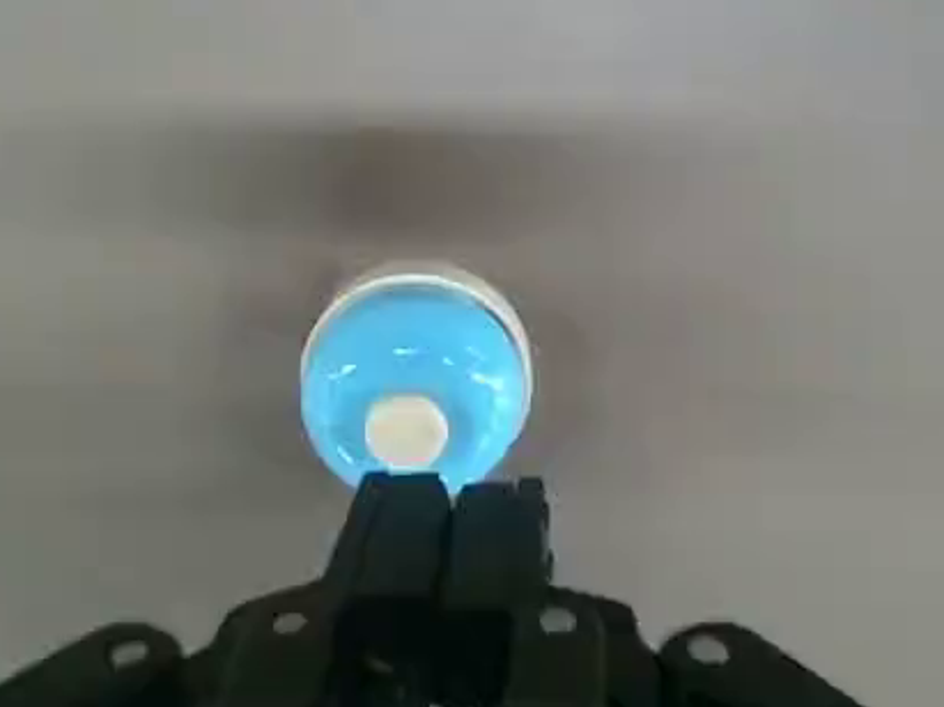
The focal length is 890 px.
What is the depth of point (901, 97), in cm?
23.6
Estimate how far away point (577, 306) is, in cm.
24.7
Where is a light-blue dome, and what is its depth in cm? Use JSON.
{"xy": [414, 379], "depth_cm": 21.7}
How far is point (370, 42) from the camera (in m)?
0.229
